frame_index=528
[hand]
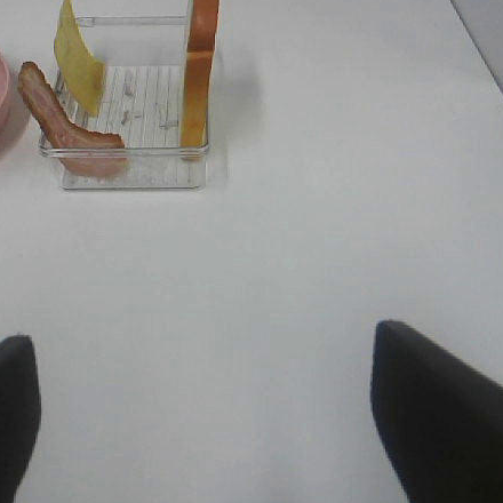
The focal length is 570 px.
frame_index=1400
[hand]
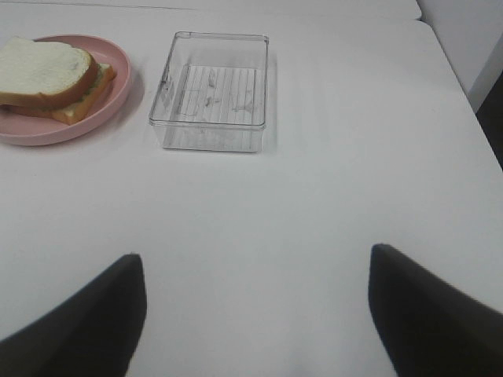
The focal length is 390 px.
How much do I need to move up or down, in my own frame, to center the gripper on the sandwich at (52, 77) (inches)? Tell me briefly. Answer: A correction of 0.4 inches up.
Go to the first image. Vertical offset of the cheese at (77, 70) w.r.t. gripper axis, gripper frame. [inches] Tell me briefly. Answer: Roughly 0.5 inches up.
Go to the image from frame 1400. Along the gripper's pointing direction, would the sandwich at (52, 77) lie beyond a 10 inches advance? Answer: yes
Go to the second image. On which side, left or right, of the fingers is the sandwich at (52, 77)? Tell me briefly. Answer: Going by the photo, left.
